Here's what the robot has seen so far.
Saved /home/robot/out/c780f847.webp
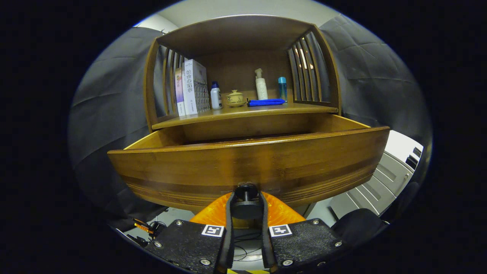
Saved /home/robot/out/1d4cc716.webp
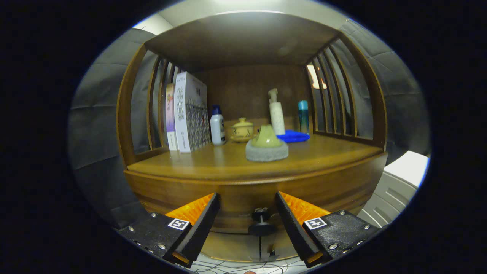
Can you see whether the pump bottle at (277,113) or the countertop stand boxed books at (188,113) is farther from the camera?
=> The pump bottle
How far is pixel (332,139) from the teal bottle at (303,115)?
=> 0.135 m
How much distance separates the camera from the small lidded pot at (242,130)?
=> 0.369 m
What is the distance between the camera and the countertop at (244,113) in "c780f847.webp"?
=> 0.281 m
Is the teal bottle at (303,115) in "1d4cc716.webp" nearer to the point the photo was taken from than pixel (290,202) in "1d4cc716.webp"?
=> No
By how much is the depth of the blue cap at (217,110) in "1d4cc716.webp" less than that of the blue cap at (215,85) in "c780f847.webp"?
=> 0.091 m
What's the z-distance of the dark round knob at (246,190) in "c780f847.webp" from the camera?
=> 0.139 m
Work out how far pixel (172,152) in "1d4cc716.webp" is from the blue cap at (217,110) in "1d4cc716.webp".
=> 0.195 m
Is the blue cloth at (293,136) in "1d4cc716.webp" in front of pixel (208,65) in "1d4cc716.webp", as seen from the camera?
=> Yes
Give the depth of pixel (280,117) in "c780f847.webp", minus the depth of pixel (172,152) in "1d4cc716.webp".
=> 0.102 m
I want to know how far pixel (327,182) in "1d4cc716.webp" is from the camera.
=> 0.140 m
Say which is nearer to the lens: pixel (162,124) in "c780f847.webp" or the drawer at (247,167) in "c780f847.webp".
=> The drawer at (247,167) in "c780f847.webp"
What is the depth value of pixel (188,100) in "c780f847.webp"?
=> 0.389 m
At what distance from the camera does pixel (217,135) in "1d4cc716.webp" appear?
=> 0.364 m
